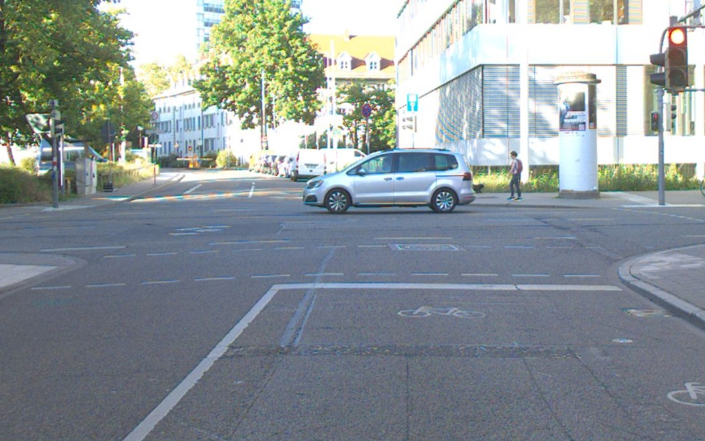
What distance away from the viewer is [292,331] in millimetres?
10288

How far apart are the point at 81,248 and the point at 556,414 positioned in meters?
15.1

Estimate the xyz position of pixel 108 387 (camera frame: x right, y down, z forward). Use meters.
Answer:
(-1.70, 1.11, 8.15)

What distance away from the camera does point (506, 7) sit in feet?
161

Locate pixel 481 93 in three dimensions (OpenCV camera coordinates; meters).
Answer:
(5.76, -5.36, 49.35)

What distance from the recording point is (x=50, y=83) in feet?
160

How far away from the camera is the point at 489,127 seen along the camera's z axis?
49.0 m

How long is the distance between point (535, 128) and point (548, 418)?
142 ft

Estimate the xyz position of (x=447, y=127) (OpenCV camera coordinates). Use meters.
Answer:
(5.31, -4.90, 61.77)

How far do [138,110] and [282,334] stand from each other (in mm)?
51161

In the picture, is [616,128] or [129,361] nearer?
[129,361]

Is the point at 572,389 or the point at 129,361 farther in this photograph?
the point at 129,361

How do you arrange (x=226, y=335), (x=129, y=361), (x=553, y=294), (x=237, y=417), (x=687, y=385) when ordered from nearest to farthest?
(x=237, y=417) < (x=687, y=385) < (x=129, y=361) < (x=226, y=335) < (x=553, y=294)

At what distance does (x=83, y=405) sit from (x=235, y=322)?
3.31 m

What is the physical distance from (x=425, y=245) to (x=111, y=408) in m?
12.1

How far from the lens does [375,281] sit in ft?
46.6

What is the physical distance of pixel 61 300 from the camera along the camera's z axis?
13902 millimetres

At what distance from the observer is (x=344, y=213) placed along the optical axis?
29.9 metres

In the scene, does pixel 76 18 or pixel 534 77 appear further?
pixel 534 77

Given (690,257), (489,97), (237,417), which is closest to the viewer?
(237,417)

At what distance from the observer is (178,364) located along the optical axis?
8.91 meters

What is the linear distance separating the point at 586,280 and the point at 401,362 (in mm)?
6311

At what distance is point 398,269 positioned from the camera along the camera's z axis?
15.4 m
